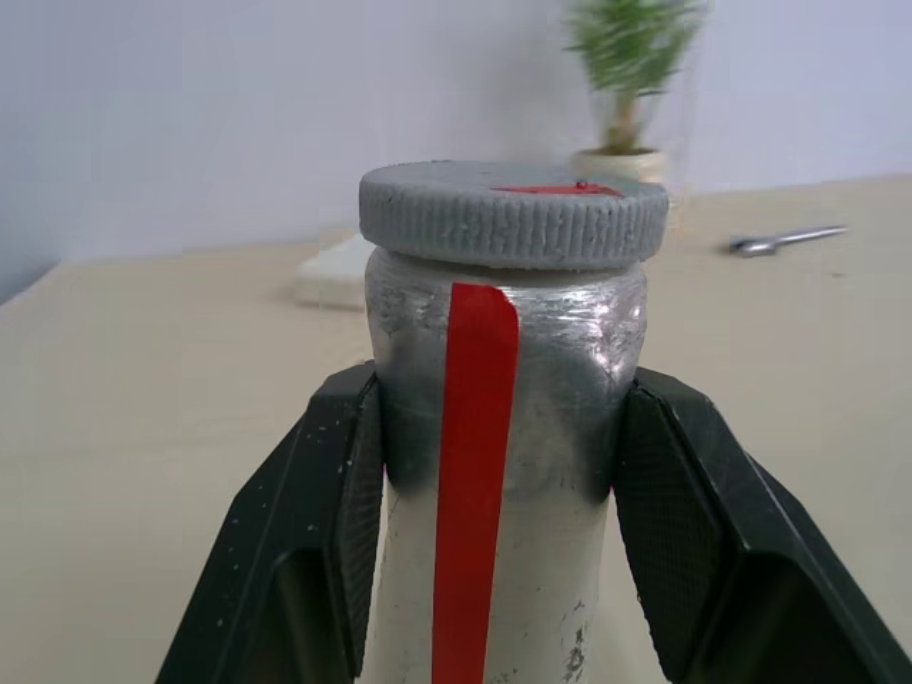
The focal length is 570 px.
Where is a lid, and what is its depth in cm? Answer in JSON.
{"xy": [513, 213], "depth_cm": 6.6}
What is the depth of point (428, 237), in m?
0.070
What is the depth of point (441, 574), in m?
0.084
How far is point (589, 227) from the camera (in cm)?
6.7
